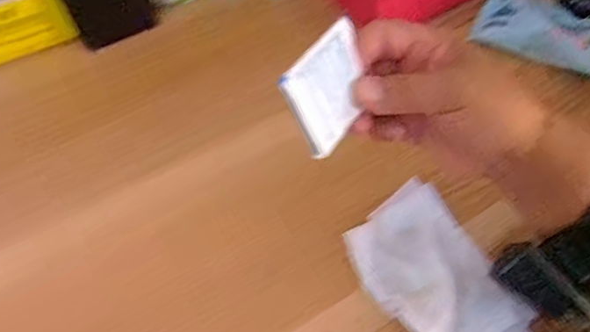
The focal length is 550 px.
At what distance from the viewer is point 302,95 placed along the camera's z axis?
279mm

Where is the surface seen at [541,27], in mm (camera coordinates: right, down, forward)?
(218, -121, 478)

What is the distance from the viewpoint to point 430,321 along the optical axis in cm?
34.0

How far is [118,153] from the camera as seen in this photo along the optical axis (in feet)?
1.984

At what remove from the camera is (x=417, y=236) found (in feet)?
1.305

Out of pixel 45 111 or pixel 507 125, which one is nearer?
pixel 507 125

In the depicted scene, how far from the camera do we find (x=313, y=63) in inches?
11.19

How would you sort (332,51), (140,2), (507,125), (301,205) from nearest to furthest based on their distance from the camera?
(332,51), (507,125), (301,205), (140,2)

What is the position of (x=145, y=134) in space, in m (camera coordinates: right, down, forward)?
(-0.149, -0.029, 0.606)

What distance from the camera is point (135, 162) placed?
611mm

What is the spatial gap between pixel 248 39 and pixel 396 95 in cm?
30.7

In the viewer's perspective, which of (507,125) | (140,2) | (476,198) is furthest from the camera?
(140,2)

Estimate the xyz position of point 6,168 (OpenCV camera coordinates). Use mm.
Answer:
(-270, 6, 576)

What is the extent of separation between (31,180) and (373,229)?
0.362m

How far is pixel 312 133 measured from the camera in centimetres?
29.0

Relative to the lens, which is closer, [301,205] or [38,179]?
[301,205]

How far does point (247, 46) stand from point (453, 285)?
0.343m

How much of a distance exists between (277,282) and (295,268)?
0.019 meters

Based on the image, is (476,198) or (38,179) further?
(38,179)

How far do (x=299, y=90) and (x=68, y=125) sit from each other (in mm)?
382

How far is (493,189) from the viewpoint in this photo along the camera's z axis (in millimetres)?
357

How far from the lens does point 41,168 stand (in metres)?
0.587
